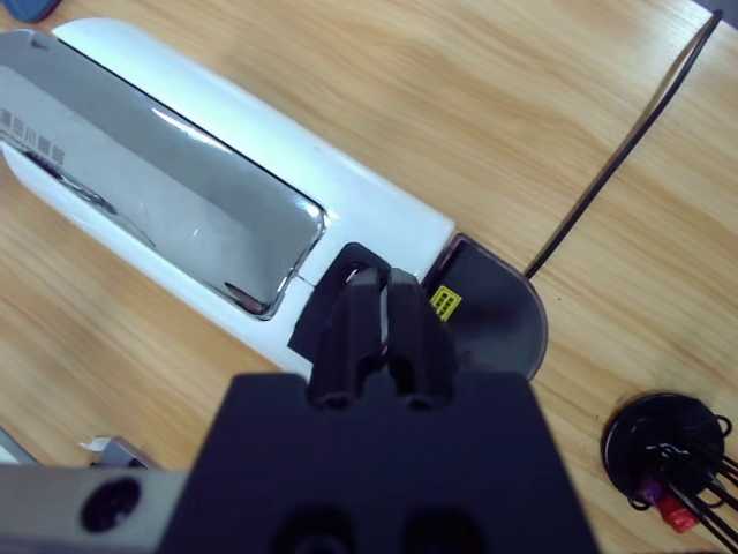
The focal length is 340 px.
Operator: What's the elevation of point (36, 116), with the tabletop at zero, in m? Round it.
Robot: It's 0.22 m up.
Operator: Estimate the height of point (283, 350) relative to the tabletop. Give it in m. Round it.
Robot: Its height is 0.21 m.
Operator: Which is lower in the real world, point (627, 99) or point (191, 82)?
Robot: Point (627, 99) is lower.
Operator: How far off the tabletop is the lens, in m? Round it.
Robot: The camera is at 0.34 m.
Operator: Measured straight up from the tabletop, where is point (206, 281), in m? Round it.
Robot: Its height is 0.22 m.
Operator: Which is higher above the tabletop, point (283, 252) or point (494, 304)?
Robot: Point (283, 252) is higher.
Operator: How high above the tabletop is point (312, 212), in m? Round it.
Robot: Its height is 0.22 m.
